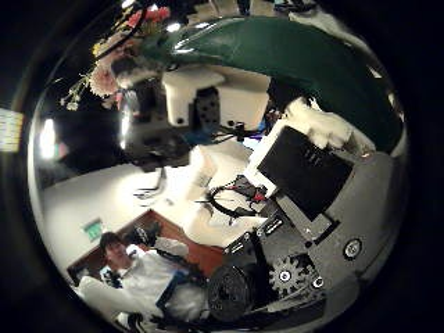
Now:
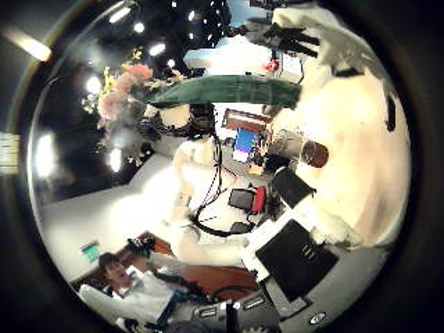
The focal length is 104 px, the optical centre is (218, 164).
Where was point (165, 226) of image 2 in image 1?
[173, 205]
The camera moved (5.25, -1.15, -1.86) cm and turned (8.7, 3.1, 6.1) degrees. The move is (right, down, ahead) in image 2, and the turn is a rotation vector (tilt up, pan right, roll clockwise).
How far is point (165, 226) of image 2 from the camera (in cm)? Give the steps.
Match in image 1: (173, 205)
Lens distortion: too large to triangulate
Depth ~ 142.7 cm
